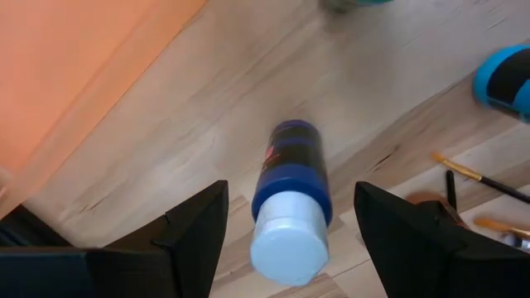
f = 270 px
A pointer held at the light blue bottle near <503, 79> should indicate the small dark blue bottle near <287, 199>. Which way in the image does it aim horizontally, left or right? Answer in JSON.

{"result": "left"}

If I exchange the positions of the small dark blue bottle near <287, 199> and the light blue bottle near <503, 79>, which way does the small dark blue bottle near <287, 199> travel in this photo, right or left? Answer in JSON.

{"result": "right"}

